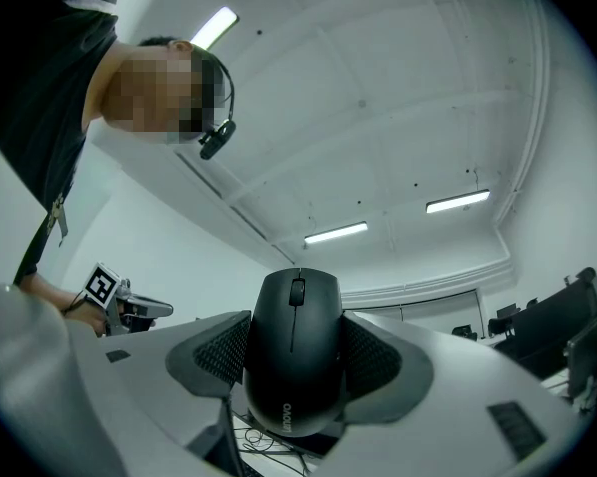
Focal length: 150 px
Query: Depth estimate for the spot at (x=421, y=207), please.
Result: 2.44 m
Query: From the spot at (x=421, y=207), how far is the spot at (x=200, y=190)?
Result: 4.28 m
Query: How far is the spot at (x=278, y=115) from where the picture was taken?
Result: 1.67 m
Query: Which is nearer to the camera, would you say: the spot at (x=188, y=218) or the spot at (x=311, y=261)?
Result: the spot at (x=188, y=218)
Query: depth of the spot at (x=310, y=246)
Result: 4.07 m
Query: Tell me: the spot at (x=200, y=190) or the spot at (x=248, y=208), which is nearer the camera?
Result: the spot at (x=200, y=190)
Query: What is the Euclidean distance between the spot at (x=278, y=115) and the spot at (x=188, y=218)?
Result: 2.13 m
